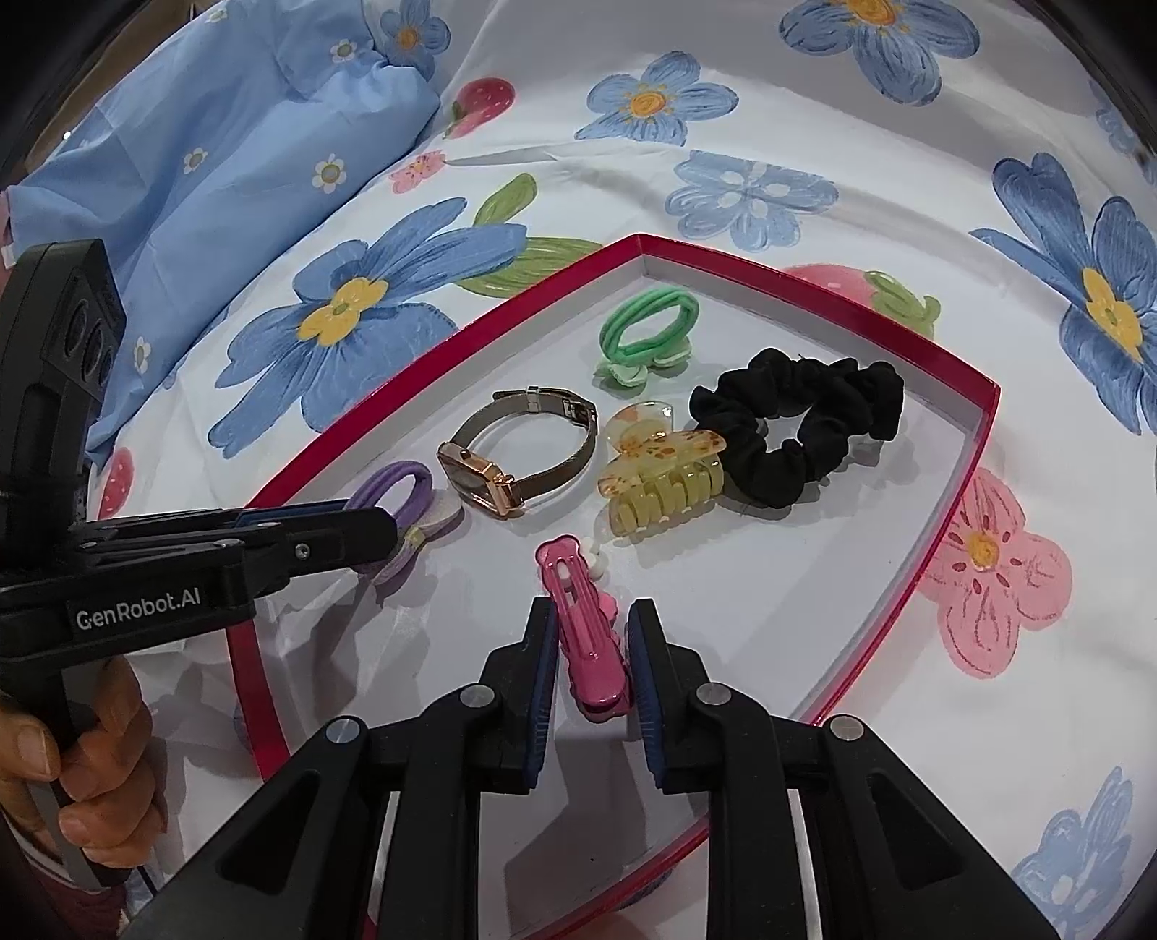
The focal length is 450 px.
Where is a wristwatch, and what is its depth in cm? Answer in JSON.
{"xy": [476, 478], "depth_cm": 15.7}
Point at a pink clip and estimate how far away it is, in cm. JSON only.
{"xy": [588, 612], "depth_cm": 12.4}
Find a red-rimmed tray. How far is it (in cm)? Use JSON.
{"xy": [785, 601], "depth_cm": 12.4}
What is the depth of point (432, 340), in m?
0.230
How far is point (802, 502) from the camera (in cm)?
14.0
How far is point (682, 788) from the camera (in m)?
0.066
